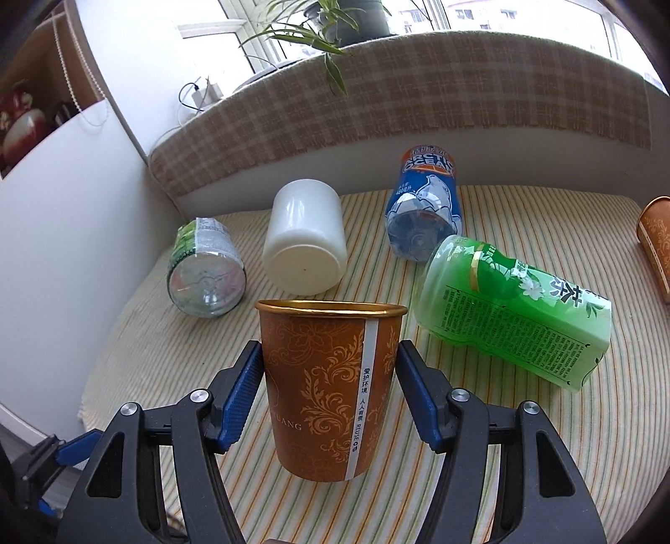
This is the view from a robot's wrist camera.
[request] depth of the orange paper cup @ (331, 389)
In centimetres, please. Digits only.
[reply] 8.4
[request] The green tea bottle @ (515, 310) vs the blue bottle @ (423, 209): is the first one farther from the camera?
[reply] No.
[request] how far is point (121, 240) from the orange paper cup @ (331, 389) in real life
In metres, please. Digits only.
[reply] 0.525
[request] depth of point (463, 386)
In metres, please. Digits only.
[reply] 0.133
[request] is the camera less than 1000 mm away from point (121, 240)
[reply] Yes.
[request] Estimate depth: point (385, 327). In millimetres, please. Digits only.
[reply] 90
